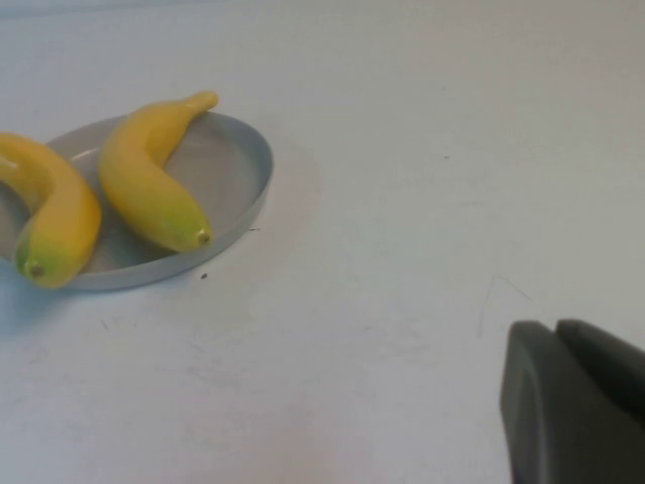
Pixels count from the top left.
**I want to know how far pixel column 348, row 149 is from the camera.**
46.0 cm.

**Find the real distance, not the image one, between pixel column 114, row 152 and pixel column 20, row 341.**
12.4 cm.

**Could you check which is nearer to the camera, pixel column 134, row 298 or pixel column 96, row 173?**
Pixel column 134, row 298.

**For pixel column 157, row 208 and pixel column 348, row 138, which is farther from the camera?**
Pixel column 348, row 138.

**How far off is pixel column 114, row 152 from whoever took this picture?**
37.7 cm.

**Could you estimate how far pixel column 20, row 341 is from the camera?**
33.0 cm.

